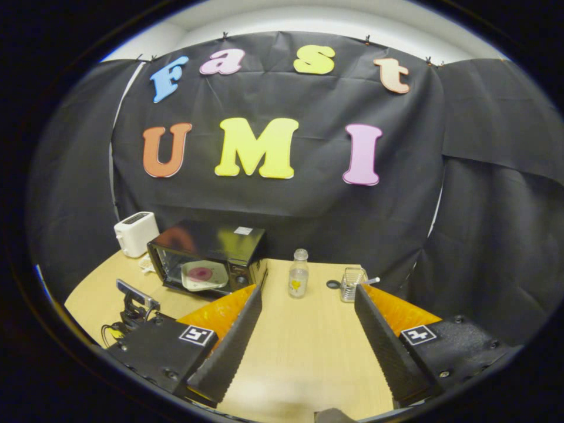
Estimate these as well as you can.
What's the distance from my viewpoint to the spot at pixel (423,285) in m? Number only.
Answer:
0.682
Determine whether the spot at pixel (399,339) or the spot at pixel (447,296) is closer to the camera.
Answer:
spot at pixel (399,339)
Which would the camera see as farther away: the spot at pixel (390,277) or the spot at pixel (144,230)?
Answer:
spot at pixel (390,277)
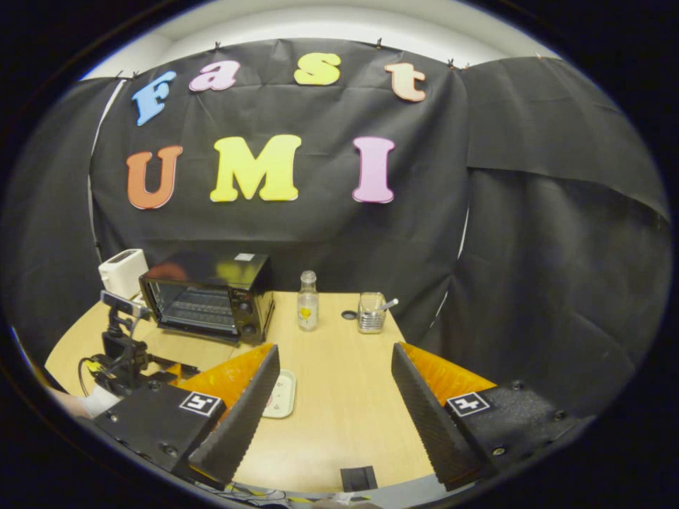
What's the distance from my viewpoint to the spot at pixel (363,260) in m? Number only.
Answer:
0.922
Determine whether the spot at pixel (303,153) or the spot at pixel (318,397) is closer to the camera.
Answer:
spot at pixel (318,397)
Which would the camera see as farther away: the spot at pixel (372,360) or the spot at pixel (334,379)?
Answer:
spot at pixel (372,360)
